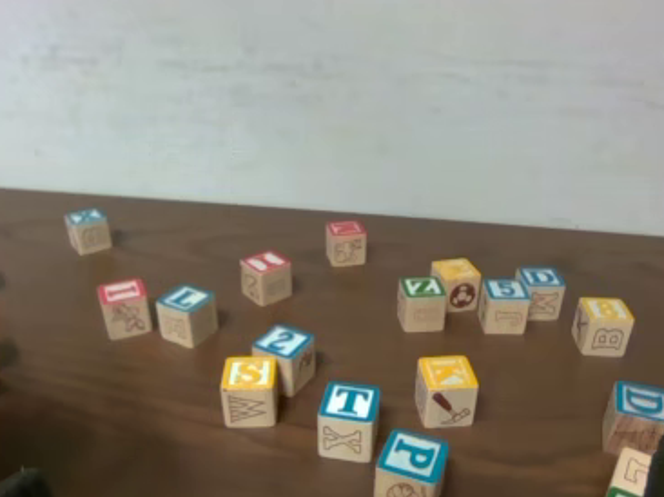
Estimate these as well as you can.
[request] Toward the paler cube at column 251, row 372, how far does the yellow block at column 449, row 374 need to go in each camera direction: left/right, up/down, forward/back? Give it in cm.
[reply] Left by 11.6 cm, up by 0.1 cm, back by 0.3 cm.
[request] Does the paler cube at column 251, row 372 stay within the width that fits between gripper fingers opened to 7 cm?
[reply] Yes.
